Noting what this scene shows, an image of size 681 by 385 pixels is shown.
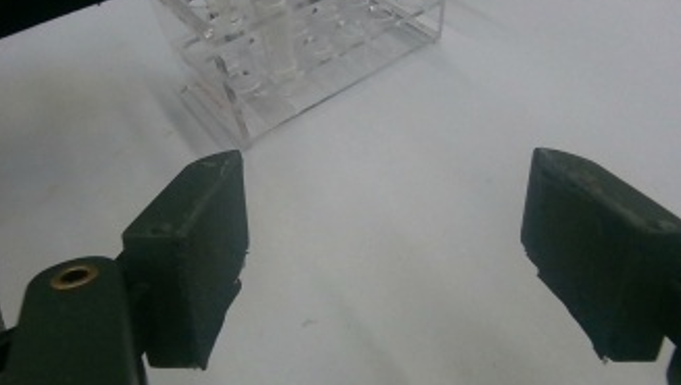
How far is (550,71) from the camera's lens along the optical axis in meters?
0.28

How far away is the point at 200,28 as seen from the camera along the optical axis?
21.1 centimetres

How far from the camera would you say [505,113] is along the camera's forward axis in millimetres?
257

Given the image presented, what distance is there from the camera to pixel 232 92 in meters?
0.23

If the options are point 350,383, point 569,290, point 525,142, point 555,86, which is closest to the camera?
point 569,290

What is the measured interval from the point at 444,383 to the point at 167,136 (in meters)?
0.20

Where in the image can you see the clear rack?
(298,30)

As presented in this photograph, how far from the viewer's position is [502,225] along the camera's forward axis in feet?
0.69

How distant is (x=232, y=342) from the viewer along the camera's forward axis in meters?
0.19

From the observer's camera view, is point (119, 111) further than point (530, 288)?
Yes

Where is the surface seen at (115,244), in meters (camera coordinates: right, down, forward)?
(-0.109, 0.025, 0.223)

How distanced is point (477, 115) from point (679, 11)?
7.26 inches

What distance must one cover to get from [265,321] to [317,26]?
0.16m

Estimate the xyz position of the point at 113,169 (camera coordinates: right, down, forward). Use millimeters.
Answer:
(-126, -13, 254)

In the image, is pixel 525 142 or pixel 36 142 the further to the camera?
pixel 36 142

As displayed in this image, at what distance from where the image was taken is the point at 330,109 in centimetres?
27.0

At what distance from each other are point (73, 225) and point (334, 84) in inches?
6.34

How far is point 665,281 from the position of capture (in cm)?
7.0
